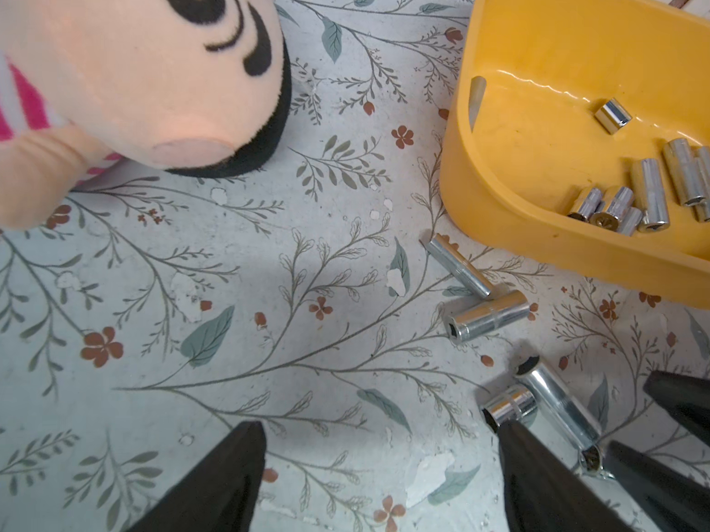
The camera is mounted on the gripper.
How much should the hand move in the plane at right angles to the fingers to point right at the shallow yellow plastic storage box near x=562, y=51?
Right by 12.5 centimeters; up by 11.5 centimeters.
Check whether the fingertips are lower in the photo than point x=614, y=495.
No.
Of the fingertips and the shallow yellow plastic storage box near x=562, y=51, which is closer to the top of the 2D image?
The shallow yellow plastic storage box near x=562, y=51.
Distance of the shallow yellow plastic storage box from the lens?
21.8 centimeters.
